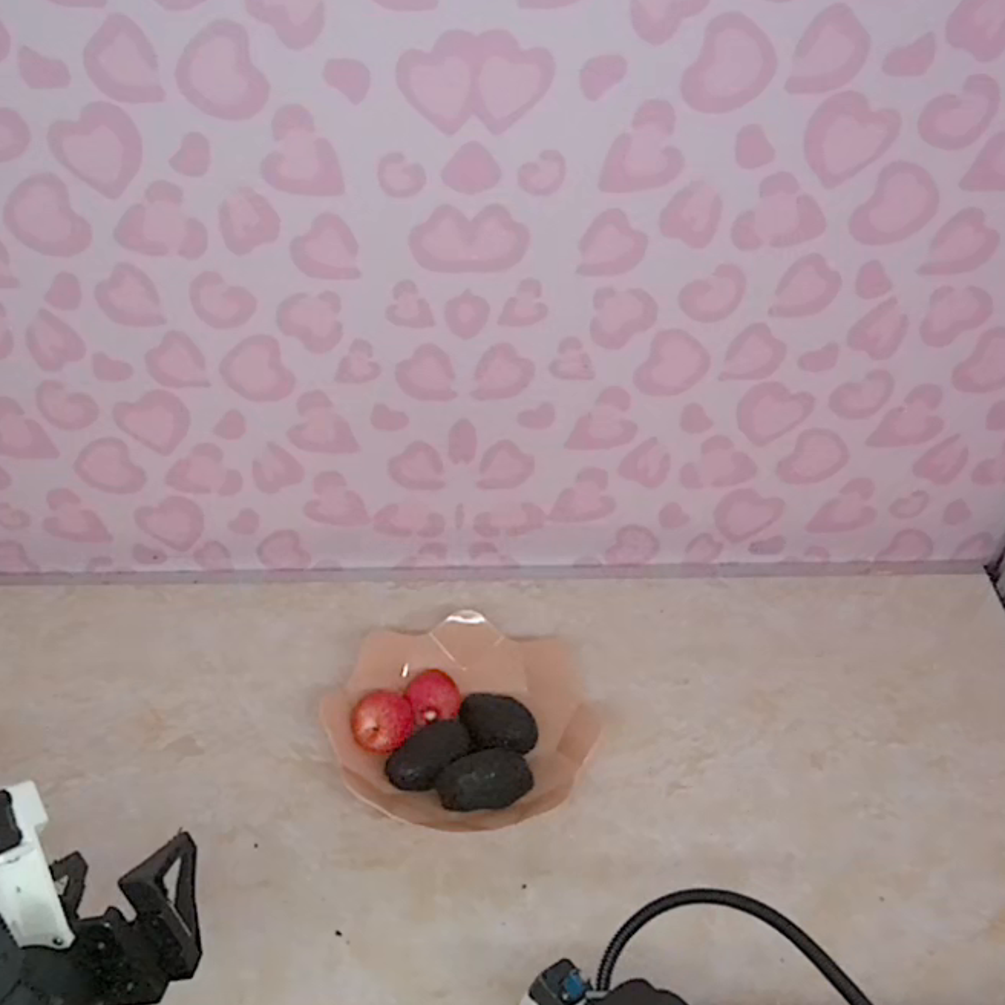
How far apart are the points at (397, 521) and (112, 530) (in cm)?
30.6
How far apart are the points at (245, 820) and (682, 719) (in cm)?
42.9
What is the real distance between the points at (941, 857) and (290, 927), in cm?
57.6
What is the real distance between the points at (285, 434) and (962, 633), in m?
0.73
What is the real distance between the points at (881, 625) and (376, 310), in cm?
61.7
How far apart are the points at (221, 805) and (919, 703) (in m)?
0.69
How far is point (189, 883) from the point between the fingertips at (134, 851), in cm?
5.6
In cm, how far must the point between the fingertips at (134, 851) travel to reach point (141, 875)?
9.6
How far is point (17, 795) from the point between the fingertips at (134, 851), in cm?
11.8
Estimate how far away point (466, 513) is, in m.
1.21
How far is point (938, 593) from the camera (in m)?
1.22
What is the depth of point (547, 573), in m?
1.25
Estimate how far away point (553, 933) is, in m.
0.97
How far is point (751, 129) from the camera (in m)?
0.92
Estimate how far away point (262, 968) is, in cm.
94.7
